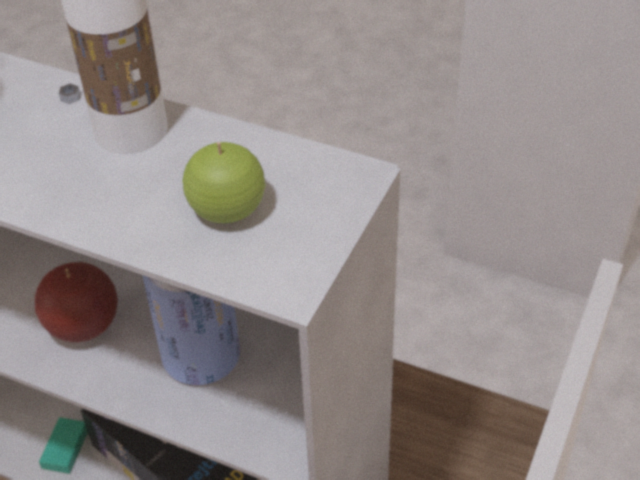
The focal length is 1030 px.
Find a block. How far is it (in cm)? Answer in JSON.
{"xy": [63, 445], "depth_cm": 115.3}
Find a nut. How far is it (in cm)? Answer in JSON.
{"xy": [69, 93], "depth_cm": 86.8}
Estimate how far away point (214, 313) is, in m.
0.88
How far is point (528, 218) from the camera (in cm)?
235.9
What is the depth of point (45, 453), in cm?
114.6
